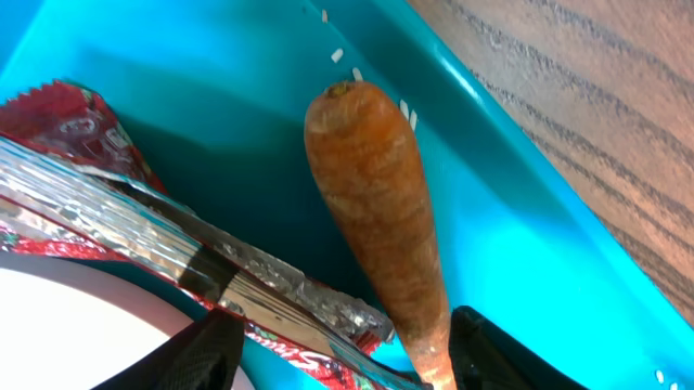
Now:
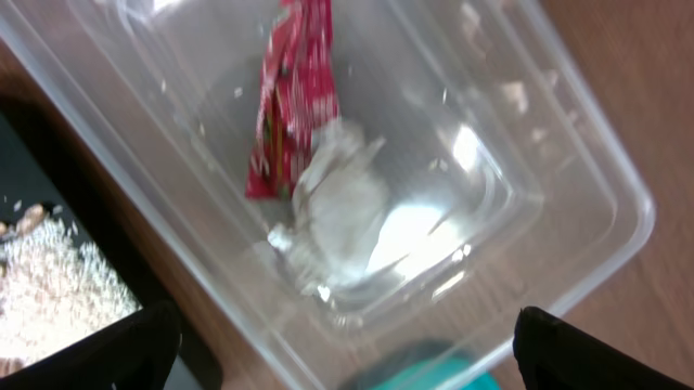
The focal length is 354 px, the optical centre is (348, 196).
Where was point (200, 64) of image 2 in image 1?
out of view
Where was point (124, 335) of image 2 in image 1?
on the gripper
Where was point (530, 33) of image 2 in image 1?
out of view
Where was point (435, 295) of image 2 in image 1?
out of view
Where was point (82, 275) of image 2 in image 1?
out of view
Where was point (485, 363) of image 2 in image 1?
out of view
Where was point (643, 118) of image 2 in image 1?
out of view
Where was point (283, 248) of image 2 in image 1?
out of view
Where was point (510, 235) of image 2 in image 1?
out of view
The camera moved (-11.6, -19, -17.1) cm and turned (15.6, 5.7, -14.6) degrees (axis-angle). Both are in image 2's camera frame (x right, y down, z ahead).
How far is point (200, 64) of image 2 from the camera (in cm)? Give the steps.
In image 1: out of view, so can't triangulate
Depth ≈ 24.3 cm
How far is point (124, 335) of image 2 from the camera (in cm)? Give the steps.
In image 1: it moves with the camera, so can't triangulate
Depth ≈ 7.3 cm
